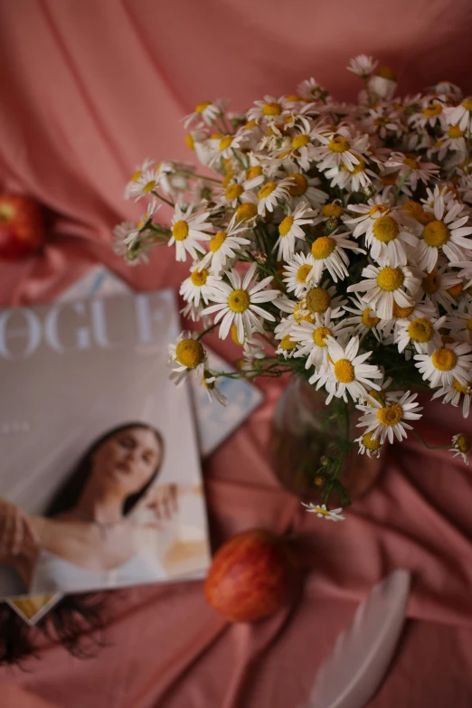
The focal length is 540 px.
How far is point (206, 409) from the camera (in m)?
0.73
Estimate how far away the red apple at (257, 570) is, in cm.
56.3
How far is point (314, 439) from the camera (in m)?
0.62
